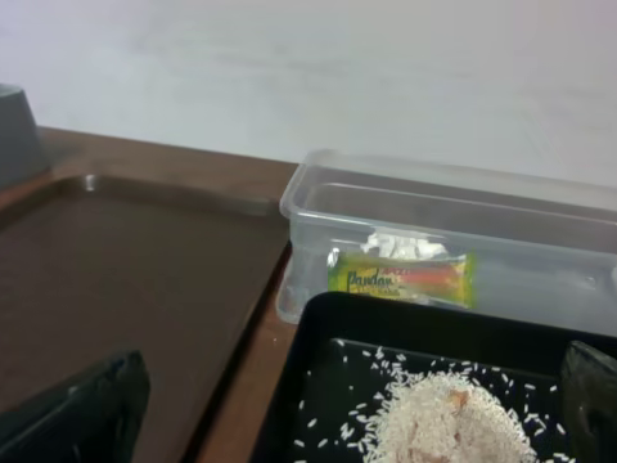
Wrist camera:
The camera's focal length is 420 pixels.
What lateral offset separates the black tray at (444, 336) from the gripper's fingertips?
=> 7.2 centimetres to the right
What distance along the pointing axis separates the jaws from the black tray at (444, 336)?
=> 17.5 centimetres
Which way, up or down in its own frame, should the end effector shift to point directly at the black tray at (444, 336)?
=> down
